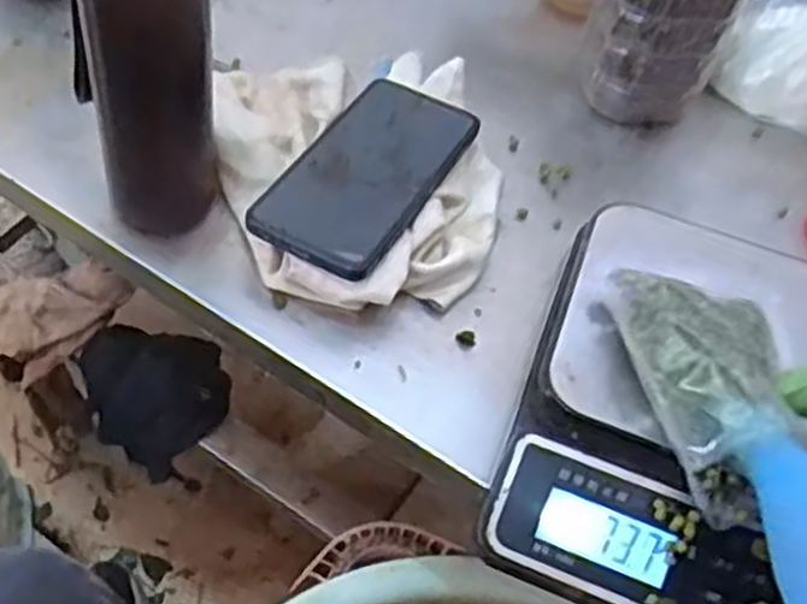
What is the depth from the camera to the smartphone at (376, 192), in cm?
53.4
